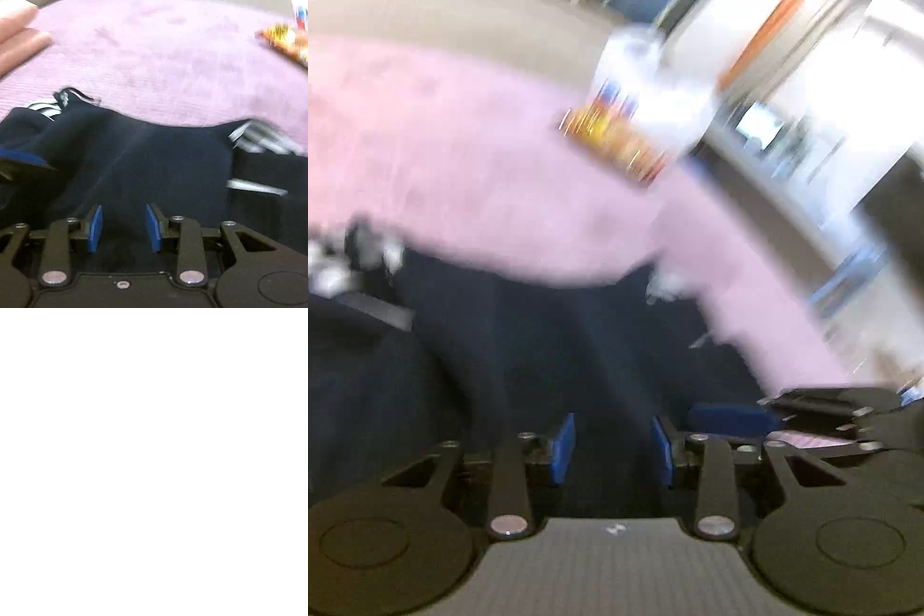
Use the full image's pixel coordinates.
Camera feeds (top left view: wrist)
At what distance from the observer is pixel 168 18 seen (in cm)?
73.5

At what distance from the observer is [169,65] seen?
0.490 meters

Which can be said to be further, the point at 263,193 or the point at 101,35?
the point at 101,35

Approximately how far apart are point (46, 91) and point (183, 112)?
28.5 centimetres

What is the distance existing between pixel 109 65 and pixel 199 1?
2.526 feet

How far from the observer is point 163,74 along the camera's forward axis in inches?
18.24

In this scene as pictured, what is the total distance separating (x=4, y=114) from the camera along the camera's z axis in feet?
1.287

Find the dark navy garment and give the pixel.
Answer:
(137, 159)

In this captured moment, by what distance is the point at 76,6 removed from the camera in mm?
950

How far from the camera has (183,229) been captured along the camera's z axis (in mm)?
90

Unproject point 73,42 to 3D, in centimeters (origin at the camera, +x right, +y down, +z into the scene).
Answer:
(-23.2, -33.8, 61.0)

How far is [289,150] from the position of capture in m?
0.266

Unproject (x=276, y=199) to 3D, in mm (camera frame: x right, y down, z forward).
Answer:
(134, 48, 224)

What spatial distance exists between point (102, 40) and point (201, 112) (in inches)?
15.89

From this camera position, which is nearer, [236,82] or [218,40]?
[236,82]

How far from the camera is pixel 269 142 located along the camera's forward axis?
266mm

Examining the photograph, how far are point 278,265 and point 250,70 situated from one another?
515mm

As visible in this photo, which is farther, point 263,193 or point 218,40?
point 218,40
